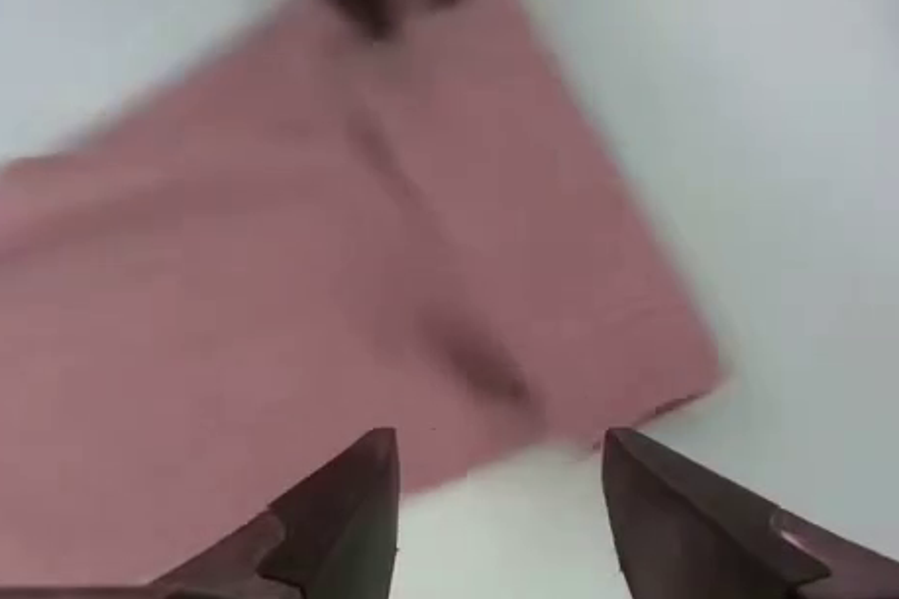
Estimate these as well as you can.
From the hand's current position, the cloth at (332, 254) is to the left.
The cloth is at a depth of 26.5 cm.
The gripper's vertical error to the cloth, expressed in its own frame, is 0.2 cm up.
